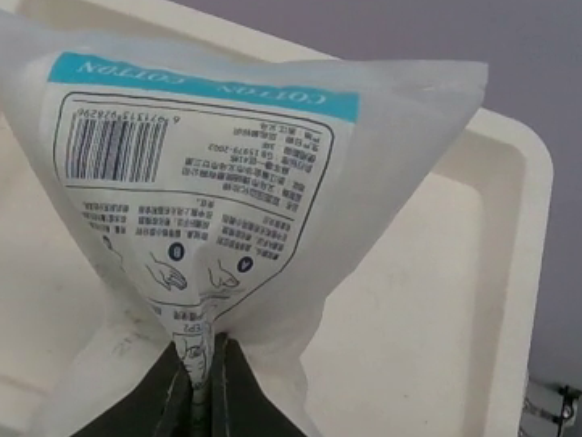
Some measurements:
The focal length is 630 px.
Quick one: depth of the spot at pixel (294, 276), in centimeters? 12.9
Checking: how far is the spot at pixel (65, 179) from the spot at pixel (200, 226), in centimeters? 2.9
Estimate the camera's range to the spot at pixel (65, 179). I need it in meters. 0.124
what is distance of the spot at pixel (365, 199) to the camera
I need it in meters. 0.131
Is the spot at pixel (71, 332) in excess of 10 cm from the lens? Yes
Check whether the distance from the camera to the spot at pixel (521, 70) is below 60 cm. Yes
